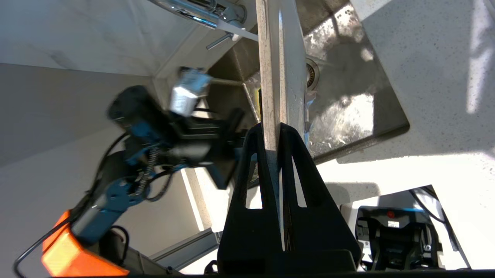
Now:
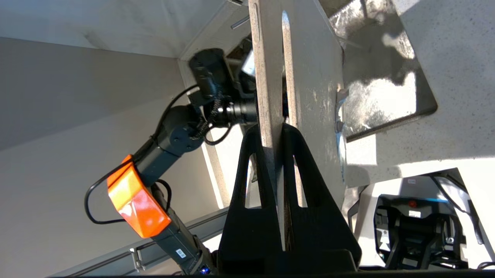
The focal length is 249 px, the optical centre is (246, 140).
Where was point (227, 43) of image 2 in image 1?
[204, 61]
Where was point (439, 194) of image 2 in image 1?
[415, 204]
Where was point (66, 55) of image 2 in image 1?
[29, 76]
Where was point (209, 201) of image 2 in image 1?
[189, 224]
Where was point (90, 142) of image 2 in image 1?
[57, 169]
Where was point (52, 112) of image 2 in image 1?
[12, 139]
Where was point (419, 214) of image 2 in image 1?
[397, 224]
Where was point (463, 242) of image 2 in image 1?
[440, 249]
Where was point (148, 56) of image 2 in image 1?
[121, 75]
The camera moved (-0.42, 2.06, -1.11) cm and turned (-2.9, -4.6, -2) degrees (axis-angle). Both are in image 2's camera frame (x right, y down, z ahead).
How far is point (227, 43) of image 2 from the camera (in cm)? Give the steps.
In image 1: (204, 61)
Lens distortion: small
With the camera's turn undone = (204, 61) rotated by (2.9, 4.6, 2) degrees = (227, 47)
Disparity in y = 47 − 43 = 4 px, too small to triangulate
Depth by eye ≈ 85.8 cm
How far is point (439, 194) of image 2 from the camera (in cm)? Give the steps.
In image 1: (415, 204)
Lens distortion: small
With the camera's turn undone = (415, 204) rotated by (2.9, 4.6, 2) degrees = (441, 201)
Disparity in y = 201 − 194 = 7 px, too small to triangulate
Depth by eye ≈ 95.5 cm
